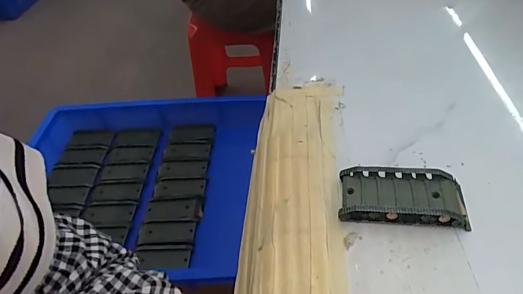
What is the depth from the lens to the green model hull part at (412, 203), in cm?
28.9
